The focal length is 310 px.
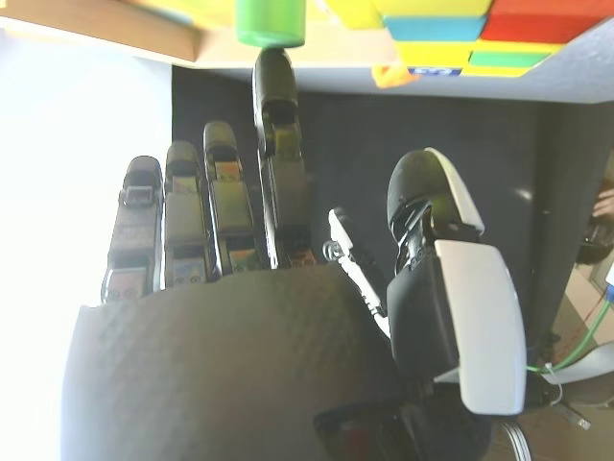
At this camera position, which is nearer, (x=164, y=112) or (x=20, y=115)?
(x=20, y=115)

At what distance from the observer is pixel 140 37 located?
0.182 m

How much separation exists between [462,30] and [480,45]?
0.020m

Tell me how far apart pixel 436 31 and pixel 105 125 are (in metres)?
0.368

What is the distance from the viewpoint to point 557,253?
0.881 metres

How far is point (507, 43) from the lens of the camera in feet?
0.315

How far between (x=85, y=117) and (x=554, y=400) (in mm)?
675

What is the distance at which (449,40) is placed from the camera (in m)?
0.099

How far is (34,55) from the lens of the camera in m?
0.263

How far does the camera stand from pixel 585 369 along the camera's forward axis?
39.5cm

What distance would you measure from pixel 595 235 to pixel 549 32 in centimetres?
112.0

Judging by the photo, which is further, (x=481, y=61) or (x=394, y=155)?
(x=394, y=155)

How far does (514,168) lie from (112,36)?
90.1cm

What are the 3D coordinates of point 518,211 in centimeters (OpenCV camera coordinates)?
(58.7, -9.9, 83.7)

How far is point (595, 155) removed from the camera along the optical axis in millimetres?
739

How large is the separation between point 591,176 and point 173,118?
996mm

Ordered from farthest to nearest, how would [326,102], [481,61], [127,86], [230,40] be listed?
[326,102]
[127,86]
[230,40]
[481,61]

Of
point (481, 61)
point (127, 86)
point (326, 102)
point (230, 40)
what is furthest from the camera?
point (326, 102)

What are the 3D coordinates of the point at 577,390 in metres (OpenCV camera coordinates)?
(0.363, 0.194, 0.389)

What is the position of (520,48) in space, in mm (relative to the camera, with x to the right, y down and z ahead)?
(72, -68, 99)

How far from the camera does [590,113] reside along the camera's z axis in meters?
0.704

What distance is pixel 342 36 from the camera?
181mm
